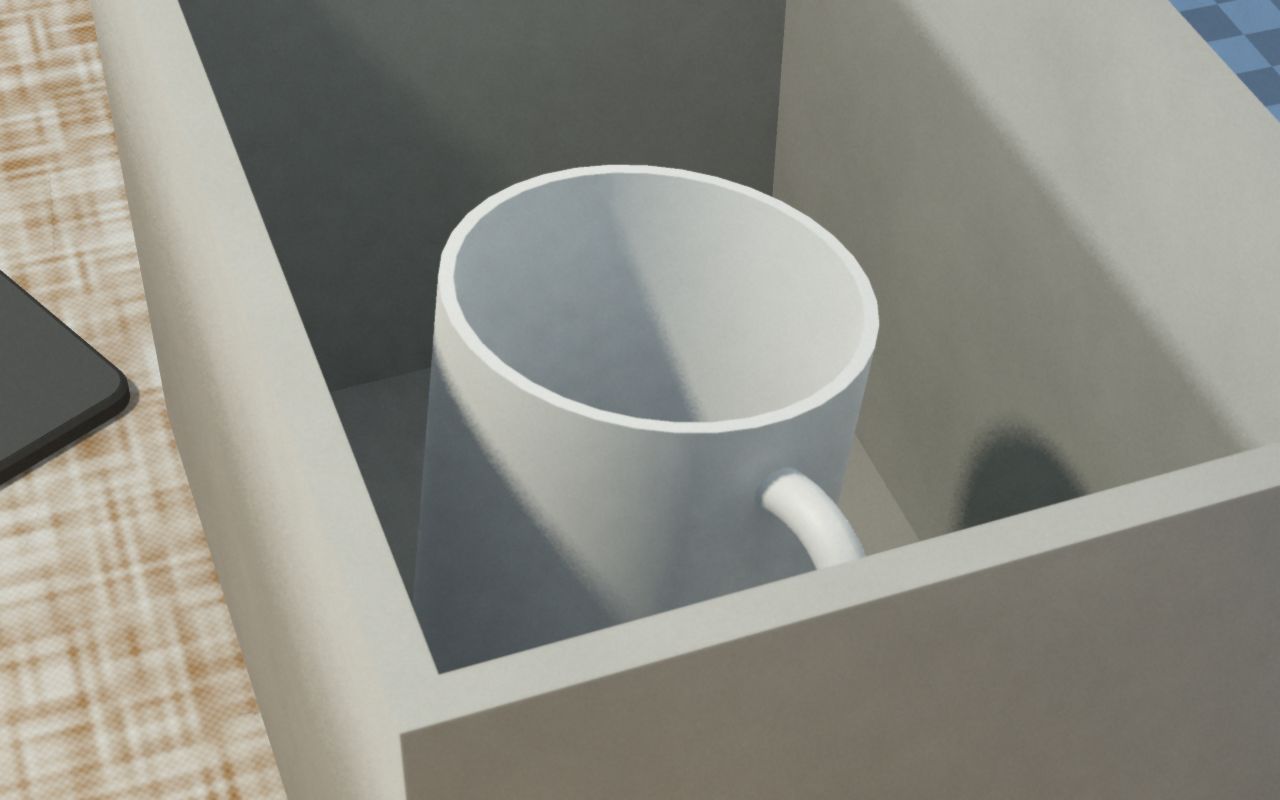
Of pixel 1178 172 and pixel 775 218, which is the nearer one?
pixel 1178 172

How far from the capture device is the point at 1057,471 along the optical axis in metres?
0.553

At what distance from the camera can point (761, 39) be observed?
25.88 inches

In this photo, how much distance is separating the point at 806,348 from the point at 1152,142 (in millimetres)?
88

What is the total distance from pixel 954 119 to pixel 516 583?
17.4 centimetres

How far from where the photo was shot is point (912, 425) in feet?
2.088

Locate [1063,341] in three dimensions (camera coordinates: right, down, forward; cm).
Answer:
(9.9, -1.4, 53.3)

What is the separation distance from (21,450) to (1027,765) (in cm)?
36.5

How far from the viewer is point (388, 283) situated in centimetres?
67.0

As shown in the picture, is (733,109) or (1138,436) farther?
(733,109)

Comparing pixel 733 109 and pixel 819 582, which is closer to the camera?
pixel 819 582

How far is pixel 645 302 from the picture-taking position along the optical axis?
52.5 cm

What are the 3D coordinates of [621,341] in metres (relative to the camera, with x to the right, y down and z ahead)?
(-0.004, -0.014, 0.532)

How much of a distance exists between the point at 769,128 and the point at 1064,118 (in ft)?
0.610

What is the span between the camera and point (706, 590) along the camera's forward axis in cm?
46.5

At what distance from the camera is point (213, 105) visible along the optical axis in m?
0.439

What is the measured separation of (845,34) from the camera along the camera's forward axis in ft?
2.017
